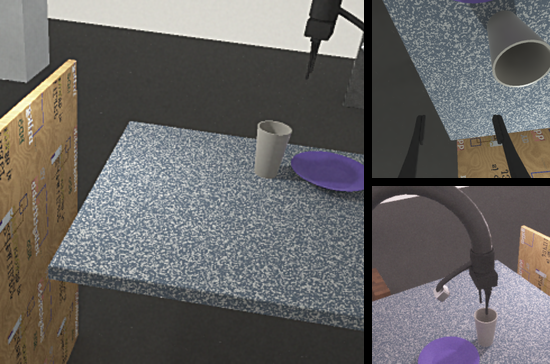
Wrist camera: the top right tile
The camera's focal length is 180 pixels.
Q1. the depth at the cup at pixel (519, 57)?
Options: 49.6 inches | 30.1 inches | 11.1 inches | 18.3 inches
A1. 11.1 inches

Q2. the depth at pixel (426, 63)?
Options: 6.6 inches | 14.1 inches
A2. 14.1 inches

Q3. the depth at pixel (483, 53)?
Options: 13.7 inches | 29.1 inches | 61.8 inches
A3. 13.7 inches

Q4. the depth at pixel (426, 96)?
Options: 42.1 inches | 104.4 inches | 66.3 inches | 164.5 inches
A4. 66.3 inches

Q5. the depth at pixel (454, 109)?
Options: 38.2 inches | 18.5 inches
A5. 18.5 inches

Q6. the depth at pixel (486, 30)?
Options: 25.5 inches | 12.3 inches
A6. 12.3 inches

